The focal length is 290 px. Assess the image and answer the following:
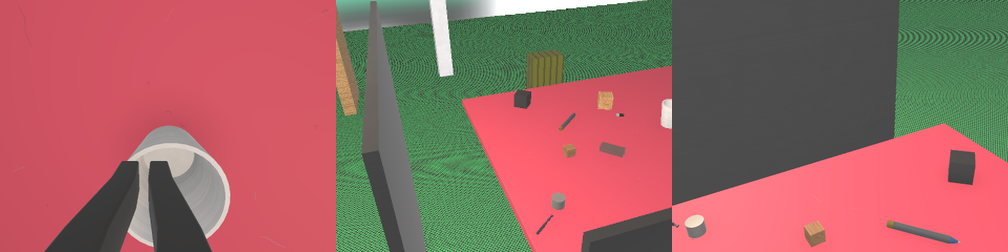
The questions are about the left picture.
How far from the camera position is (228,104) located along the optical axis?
255mm

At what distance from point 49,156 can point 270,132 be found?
20.5cm

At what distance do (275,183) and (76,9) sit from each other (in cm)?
23.6

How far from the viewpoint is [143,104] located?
254mm

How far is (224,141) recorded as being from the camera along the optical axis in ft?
0.863

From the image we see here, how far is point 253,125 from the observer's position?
0.260m

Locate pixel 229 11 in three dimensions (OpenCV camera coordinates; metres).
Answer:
(0.050, -0.094, 0.236)

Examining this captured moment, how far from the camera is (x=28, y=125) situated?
0.257 meters

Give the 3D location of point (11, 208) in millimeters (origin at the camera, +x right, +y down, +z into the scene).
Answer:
(-155, 82, 278)

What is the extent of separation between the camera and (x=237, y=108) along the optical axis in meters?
0.256

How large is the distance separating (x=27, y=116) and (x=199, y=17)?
17.4cm

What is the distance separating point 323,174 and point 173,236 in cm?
23.6

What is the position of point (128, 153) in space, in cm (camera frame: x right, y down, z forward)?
(-3.7, 2.6, 26.5)

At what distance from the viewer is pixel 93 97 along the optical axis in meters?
0.251

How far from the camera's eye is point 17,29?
0.236 metres

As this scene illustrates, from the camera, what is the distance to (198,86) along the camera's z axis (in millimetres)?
250
